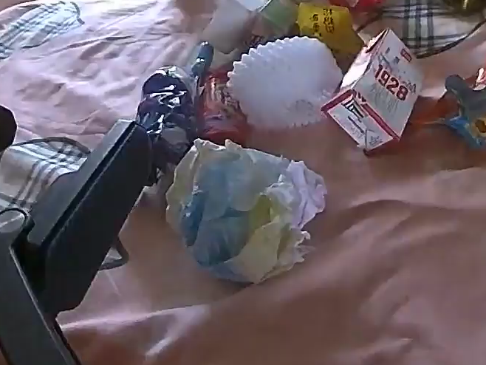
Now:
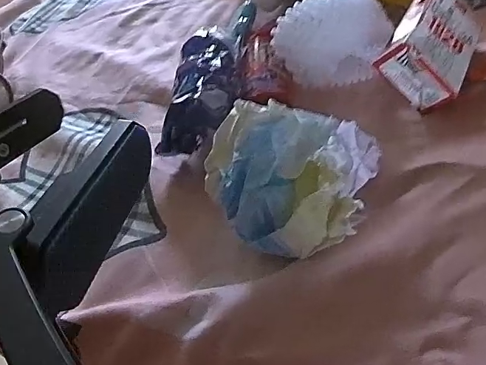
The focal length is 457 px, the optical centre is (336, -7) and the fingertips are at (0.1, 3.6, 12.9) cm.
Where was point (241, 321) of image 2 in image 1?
[198, 339]
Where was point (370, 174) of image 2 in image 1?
[317, 209]
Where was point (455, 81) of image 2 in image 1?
[398, 126]
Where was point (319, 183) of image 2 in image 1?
[271, 215]
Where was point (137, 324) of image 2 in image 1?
[102, 341]
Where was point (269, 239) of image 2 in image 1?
[224, 266]
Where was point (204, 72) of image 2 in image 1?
[164, 110]
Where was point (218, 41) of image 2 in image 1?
[177, 80]
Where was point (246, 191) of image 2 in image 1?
[204, 222]
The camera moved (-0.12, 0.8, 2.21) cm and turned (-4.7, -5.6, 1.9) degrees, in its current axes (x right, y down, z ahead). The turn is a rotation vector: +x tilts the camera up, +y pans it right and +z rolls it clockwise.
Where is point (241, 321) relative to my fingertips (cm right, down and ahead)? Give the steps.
Match in image 1: (198, 339)
Lens distortion: too large to triangulate
Depth ≈ 16.0 cm
Right of the camera ≈ -4.2 cm
Down from the camera ≈ 14.4 cm
Offset = (right, down, depth) - fingertips = (-4.2, 14.4, 16.0) - (0.1, 3.6, 12.9) = (-4.3, 10.8, 3.1) cm
Would closing now pinch that exact spot? no
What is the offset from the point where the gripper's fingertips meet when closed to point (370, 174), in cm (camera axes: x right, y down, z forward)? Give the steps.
Match in image 1: (317, 209)
Lens distortion: too large to triangulate
Depth ≈ 22.3 cm
Right of the camera ≈ 1.7 cm
Down from the camera ≈ 9.4 cm
Offset = (right, down, depth) - fingertips = (1.7, 9.4, 22.3) - (0.1, 3.6, 12.9) = (1.6, 5.8, 9.4) cm
Would closing now pinch that exact spot? no
